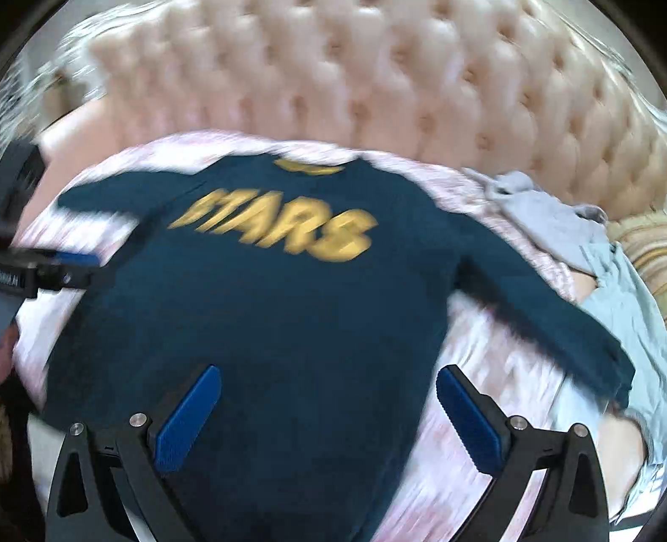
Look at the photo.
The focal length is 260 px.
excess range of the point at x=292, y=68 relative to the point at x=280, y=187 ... 125 mm
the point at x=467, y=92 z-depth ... 374 mm
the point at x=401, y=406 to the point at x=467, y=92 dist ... 543 mm
